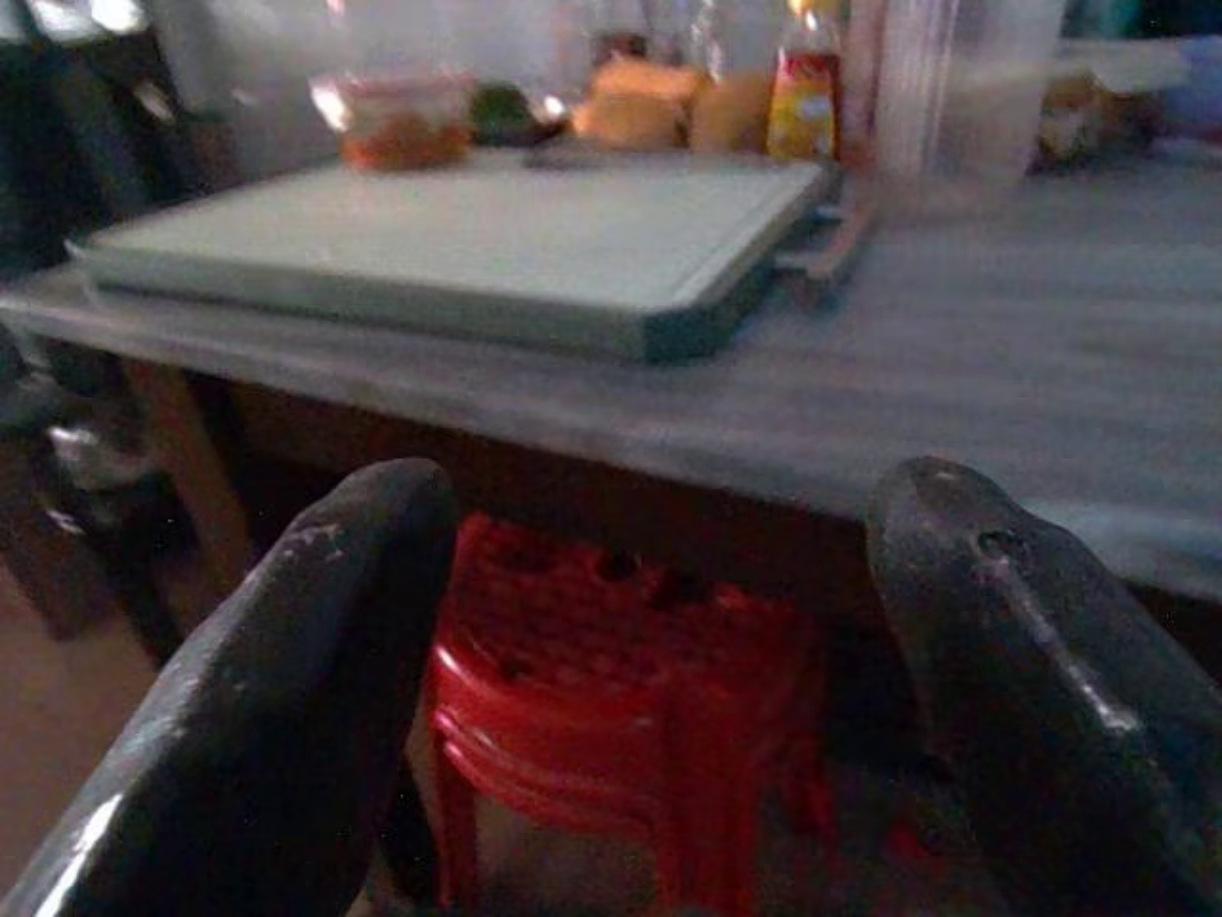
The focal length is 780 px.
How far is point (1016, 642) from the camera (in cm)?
6.6
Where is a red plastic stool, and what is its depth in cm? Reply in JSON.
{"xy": [625, 698], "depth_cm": 50.3}
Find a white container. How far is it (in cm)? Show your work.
Pixel: (965, 62)
Edge pixels: (879, 106), (1039, 106)
Size in pixels = 1039 - 879 = 160 px
Actual size: about 9.1 cm
Depth = focal length * actual size / size in pixels = 780 * 9.1 / 160 = 44.4 cm
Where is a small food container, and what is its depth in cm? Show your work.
Pixel: (396, 123)
Edge pixels: (328, 124), (469, 119)
Size in pixels = sqrt((469 - 328)^2 + (124 - 119)^2) = 141 px
Actual size: about 9.8 cm
Depth = focal length * actual size / size in pixels = 780 * 9.8 / 141 = 54.2 cm
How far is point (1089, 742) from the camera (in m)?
0.06
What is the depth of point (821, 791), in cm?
81.4
